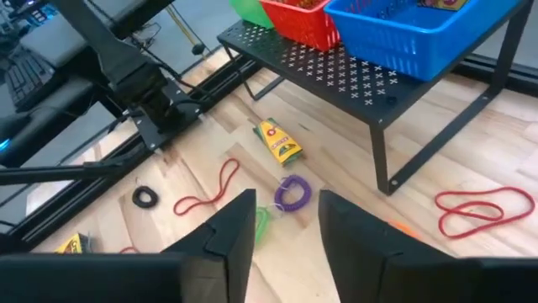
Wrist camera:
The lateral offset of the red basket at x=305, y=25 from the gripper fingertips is 2.9 cm to the right.
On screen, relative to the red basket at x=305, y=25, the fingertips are lower.
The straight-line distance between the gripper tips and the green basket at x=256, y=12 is 34.1 cm.
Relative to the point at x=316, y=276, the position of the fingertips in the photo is higher.
